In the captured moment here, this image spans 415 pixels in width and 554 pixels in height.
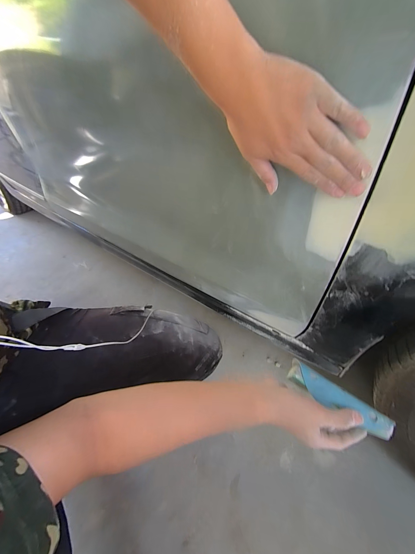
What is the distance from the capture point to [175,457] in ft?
1.903

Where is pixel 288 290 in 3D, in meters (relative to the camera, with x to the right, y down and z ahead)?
(0.148, 0.025, 0.431)

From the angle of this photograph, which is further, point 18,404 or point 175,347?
point 175,347

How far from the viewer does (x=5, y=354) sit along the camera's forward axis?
357mm

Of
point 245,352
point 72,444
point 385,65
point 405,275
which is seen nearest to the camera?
point 385,65

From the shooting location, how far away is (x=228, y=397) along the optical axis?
1.071ft

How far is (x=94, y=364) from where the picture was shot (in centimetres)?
43.4

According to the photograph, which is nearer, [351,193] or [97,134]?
[351,193]

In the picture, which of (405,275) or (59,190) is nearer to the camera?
(405,275)

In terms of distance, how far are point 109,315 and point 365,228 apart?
491mm

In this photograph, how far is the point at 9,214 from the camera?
1626 millimetres

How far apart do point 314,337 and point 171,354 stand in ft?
0.956

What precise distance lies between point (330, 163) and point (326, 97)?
61 mm

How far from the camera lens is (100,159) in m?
1.223

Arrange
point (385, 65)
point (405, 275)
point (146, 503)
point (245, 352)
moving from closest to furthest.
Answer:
point (385, 65), point (405, 275), point (146, 503), point (245, 352)

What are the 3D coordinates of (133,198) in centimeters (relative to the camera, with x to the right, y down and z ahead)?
(-17.5, -18.5, 55.5)

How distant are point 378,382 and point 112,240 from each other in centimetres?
80.0

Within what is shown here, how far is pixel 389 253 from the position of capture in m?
0.279

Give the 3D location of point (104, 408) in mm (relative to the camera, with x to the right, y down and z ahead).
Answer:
(-129, 165, 297)

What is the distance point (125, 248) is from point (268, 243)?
52.8cm

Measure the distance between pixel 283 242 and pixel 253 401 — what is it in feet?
0.784

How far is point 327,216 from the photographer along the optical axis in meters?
0.305

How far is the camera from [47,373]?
39.2 cm
